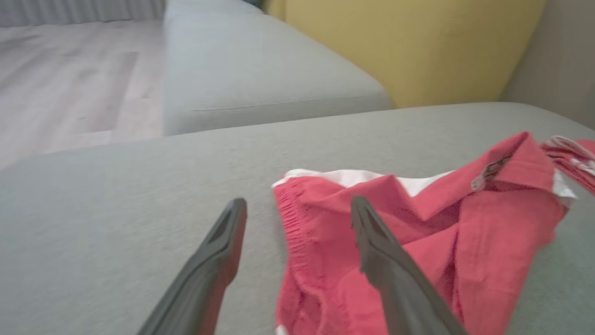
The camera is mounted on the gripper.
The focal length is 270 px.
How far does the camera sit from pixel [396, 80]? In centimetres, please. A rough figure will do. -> 74
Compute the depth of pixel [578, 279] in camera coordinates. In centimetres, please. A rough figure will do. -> 23
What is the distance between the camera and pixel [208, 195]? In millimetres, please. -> 281
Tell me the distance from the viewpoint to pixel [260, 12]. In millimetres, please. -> 1593
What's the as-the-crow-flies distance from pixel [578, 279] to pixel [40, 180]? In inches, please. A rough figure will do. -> 23
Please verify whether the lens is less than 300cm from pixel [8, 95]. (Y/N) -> Y.
